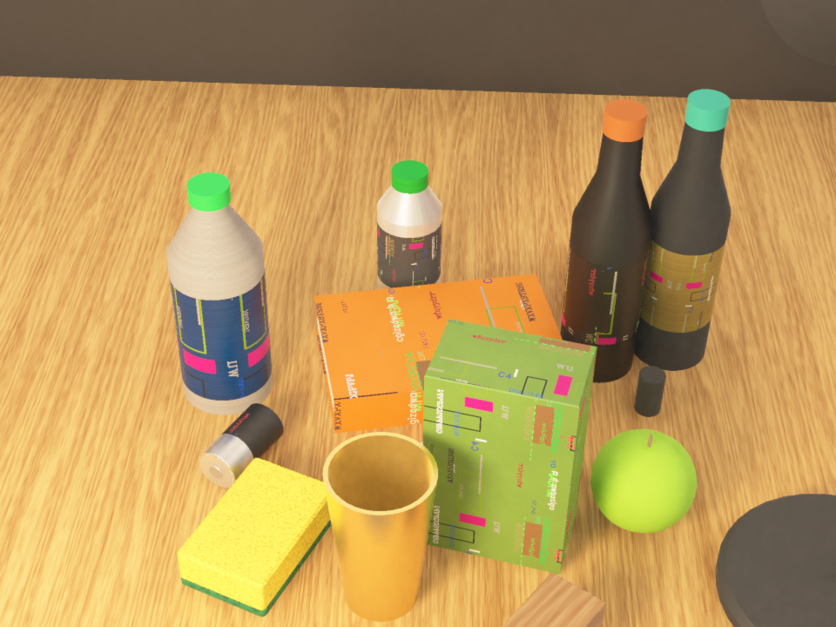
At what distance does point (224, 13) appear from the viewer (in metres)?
1.397

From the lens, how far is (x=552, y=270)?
120.2cm

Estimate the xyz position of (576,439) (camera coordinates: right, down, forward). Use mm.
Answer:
(100, 79, 863)

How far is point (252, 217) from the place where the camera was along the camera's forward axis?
1259 mm

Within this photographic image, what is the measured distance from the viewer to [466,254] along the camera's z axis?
121.9 centimetres

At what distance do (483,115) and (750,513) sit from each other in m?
0.584

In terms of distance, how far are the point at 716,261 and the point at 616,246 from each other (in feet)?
0.296

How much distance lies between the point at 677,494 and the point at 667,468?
0.019 metres

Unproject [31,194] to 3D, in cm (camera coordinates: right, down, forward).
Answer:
(-36.0, -11.1, 128.3)

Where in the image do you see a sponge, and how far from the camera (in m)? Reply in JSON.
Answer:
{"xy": [256, 537], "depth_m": 0.917}

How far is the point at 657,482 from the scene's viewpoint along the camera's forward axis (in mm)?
925

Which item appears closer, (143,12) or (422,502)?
(422,502)

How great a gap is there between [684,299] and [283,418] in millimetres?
320

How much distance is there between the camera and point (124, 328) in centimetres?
113.3

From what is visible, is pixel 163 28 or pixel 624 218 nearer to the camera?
pixel 624 218

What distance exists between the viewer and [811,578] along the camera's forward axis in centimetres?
91.4

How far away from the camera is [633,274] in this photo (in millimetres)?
1027

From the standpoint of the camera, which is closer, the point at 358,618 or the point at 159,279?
the point at 358,618
